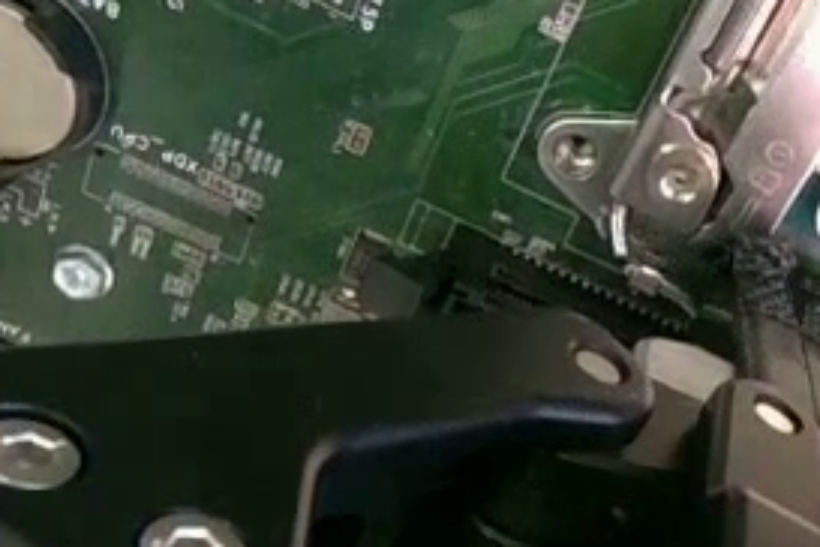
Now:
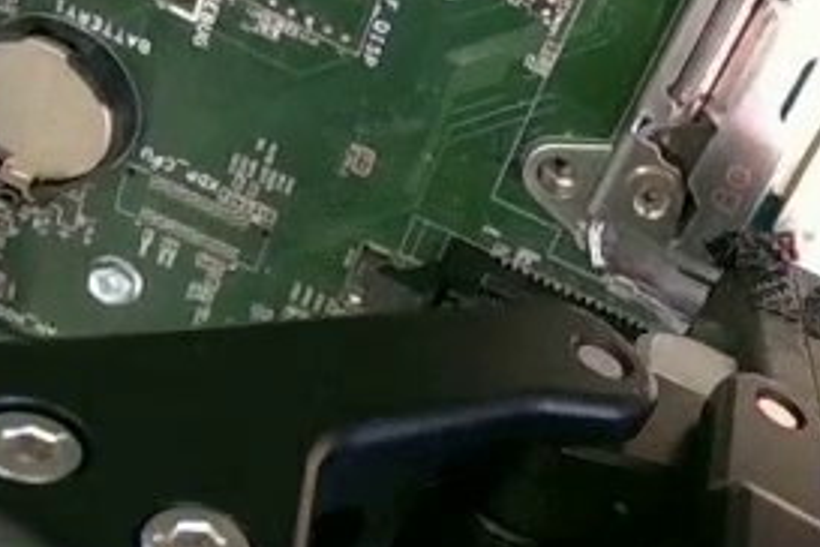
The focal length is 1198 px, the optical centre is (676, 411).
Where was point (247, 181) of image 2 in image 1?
[229, 162]
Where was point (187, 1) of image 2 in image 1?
out of view
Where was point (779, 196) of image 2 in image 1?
out of view
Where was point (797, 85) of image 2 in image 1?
out of view
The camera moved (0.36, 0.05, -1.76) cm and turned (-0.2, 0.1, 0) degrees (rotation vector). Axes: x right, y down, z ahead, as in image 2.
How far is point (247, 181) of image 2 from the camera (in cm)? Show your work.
In image 1: (229, 162)
Lens distortion: small
With the camera's turn undone = (229, 162) rotated by (0.2, -0.1, 0) degrees = (226, 157)
Shift in y = 157 − 181 = -24 px
Pixels from centre = 157 − 411 = -254 px
Depth = (focal length × move down − pixels from centre × move ahead) ÷ shift = (1198 × 0.05 − (-254) × (-1.76)) ÷ (-24) = (59.9 − 447.04) ÷ (-24) = -387.14 ÷ (-24) = 16.1 cm
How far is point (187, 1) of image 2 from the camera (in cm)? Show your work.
In image 1: out of view, so can't triangulate
Depth by eye ≈ 15.6 cm
